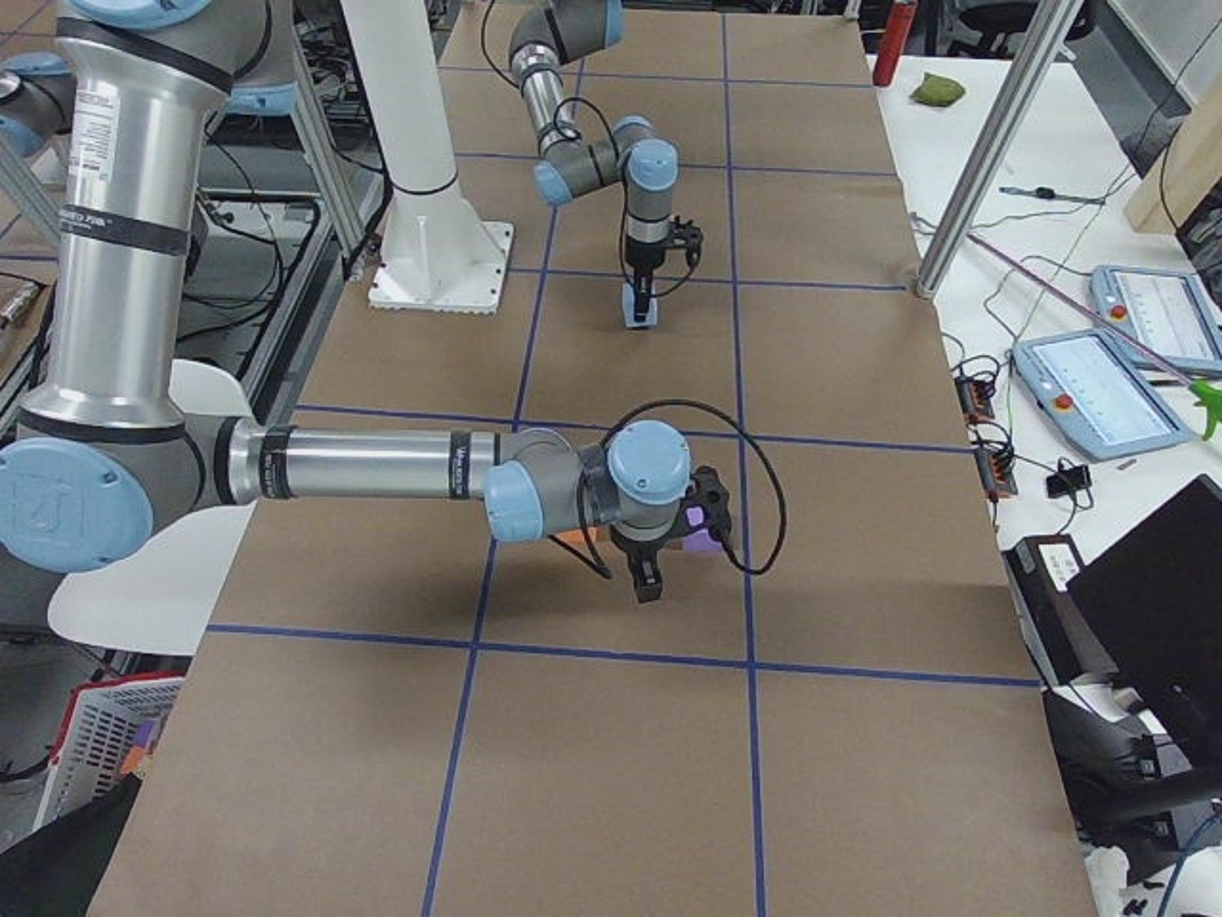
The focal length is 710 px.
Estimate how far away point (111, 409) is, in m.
0.564
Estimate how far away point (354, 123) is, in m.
1.179
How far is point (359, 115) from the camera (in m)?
1.186
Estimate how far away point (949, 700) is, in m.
0.976
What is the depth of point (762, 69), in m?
1.962
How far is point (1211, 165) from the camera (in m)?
1.564
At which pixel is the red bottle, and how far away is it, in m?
(896, 35), 1.983 m
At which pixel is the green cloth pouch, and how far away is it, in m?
(934, 90), 2.041 m
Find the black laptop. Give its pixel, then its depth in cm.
(1154, 597), 86.6 cm
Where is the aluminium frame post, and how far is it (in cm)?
(999, 148), 115.5 cm
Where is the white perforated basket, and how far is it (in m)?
(111, 725), 1.657 m
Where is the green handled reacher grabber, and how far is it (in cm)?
(1209, 396), 131.4 cm
